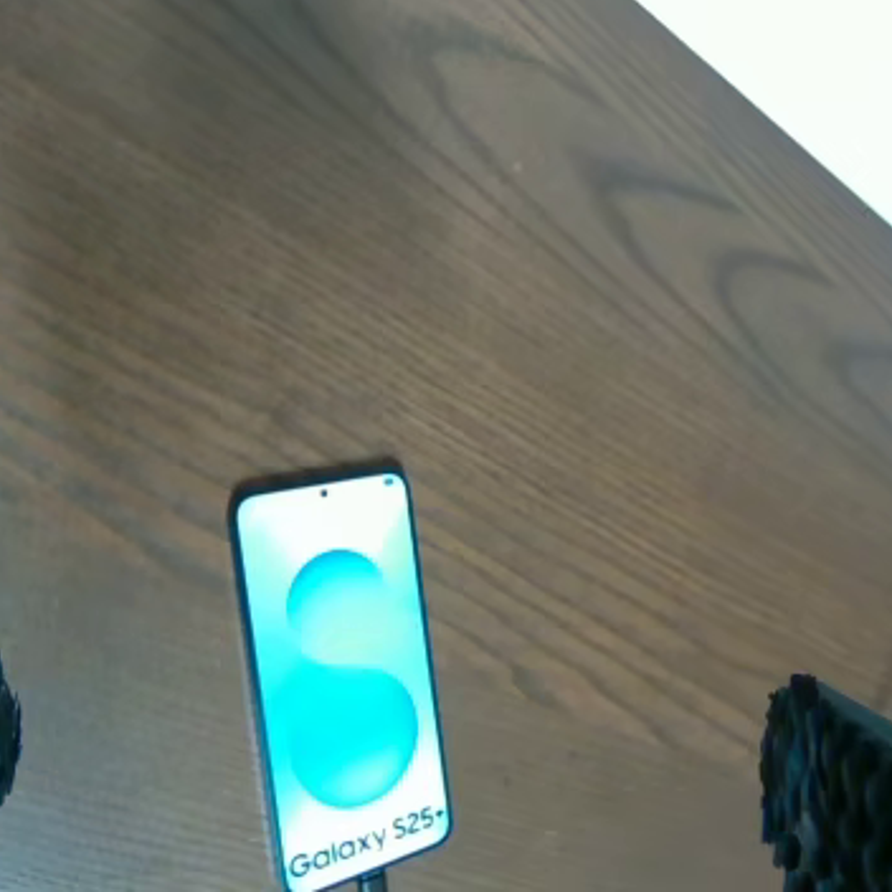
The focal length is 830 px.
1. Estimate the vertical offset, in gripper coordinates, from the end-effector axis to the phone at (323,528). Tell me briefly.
Go 102 millimeters down.
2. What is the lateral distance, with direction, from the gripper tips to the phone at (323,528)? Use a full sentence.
The horizontal offset in the image from the tool tip to the phone at (323,528) is 26 millimeters to the left.
